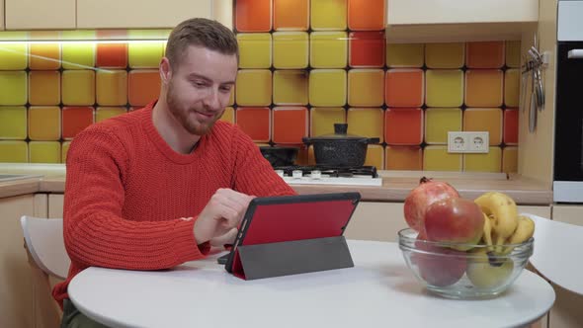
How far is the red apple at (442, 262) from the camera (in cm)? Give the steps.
Edge pixels: (411, 254), (463, 275)
Physical size ~ 8.4 cm
Size in pixels = sqrt((463 - 411)**2 + (275 - 254)**2) = 56 px
Focal length ~ 680 px
Distance = focal length * physical size / size in pixels = 680 * 8.4 / 56 = 102.0 cm
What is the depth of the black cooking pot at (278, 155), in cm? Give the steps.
Edge pixels: (259, 148), (298, 150)
Physical size ~ 15.7 cm
Size in pixels = sqrt((298 - 259)**2 + (150 - 148)**2) = 39 px
Distance = focal length * physical size / size in pixels = 680 * 15.7 / 39 = 273.7 cm
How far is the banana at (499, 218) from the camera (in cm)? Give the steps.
Edge pixels: (496, 191), (496, 245)
Physical size ~ 8.5 cm
Size in pixels = 245 - 191 = 54 px
Distance = focal length * physical size / size in pixels = 680 * 8.5 / 54 = 107.0 cm
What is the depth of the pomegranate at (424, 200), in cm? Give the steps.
Edge pixels: (406, 223), (451, 185)
Physical size ~ 9.6 cm
Size in pixels = sqrt((451 - 406)**2 + (223 - 185)**2) = 59 px
Distance = focal length * physical size / size in pixels = 680 * 9.6 / 59 = 110.6 cm
